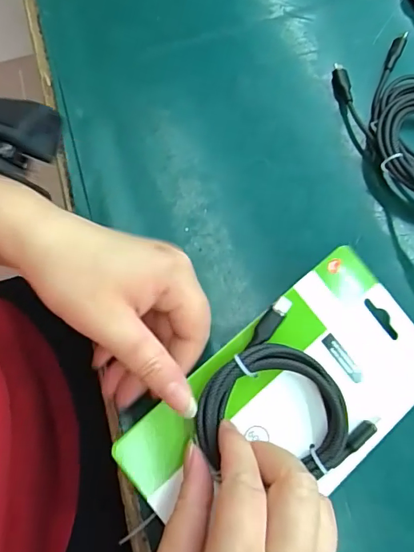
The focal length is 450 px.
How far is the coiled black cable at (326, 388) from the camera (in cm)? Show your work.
Opposite edges: (259, 317), (352, 453)
Physical span: about 9.0 cm
Apparent span = sqrt((352 - 259)^2 + (453 - 317)^2) = 165 px
Distance from the camera = focal length * physical span / apparent span = 450 * 9.0 / 165 = 24.5 cm
